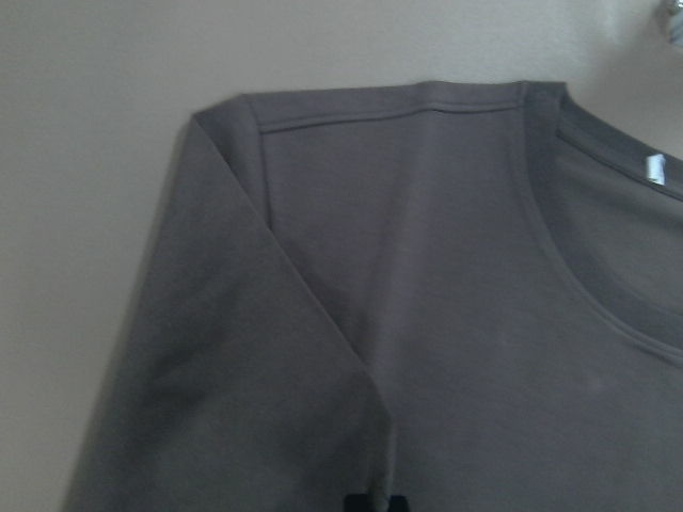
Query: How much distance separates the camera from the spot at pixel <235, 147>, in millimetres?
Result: 206
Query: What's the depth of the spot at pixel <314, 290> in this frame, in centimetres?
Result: 20.4
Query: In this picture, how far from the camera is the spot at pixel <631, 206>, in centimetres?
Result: 24.9
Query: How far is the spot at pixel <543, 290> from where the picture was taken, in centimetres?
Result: 22.9
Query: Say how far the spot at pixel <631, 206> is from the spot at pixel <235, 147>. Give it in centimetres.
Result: 19.6
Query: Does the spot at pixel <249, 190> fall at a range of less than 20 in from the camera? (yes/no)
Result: Yes.
